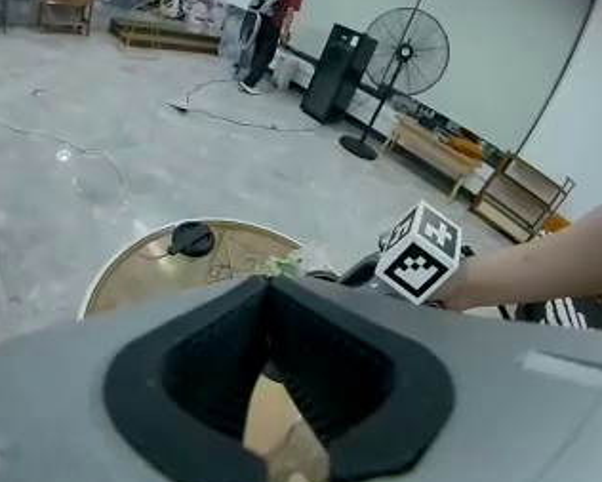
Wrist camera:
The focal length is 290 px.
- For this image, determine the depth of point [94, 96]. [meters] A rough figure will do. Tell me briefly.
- Estimated at 1.6 m.
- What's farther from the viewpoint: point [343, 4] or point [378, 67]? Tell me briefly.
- point [343, 4]
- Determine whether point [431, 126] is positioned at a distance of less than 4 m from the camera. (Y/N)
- Y.
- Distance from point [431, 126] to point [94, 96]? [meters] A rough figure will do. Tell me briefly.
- Around 3.2 m, point to point.
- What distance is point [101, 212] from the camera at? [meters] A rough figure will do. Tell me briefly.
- Roughly 1.1 m.
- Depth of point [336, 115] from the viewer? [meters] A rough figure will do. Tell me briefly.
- Maybe 3.1 m.
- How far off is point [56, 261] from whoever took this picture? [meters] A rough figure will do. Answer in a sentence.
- I'd say 0.9 m.
